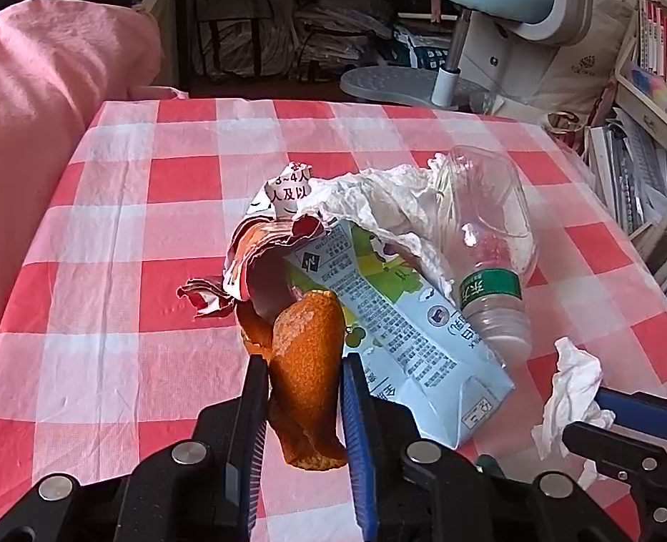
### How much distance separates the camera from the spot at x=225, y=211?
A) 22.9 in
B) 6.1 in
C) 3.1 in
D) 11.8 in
D)

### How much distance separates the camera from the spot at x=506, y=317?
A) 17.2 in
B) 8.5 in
B)

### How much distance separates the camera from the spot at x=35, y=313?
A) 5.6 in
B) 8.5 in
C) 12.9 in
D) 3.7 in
B)

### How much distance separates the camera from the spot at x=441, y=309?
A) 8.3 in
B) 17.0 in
A)

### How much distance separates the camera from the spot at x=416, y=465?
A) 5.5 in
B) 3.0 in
B)

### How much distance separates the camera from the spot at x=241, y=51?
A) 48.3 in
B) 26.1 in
A)

